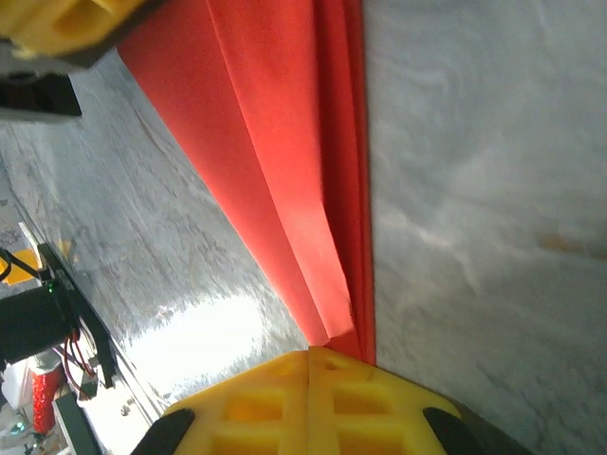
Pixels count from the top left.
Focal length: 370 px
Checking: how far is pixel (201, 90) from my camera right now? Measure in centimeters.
Along the camera's viewing axis, pixel (201, 90) is 9.9 centimeters out.
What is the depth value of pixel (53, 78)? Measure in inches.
Pixel (53, 78) has a depth from the camera of 4.2 inches.
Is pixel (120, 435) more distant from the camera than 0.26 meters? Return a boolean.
True
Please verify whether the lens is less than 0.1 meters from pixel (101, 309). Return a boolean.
False
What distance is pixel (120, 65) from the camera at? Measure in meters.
Pixel (120, 65) appears at a camera distance of 0.133 meters.
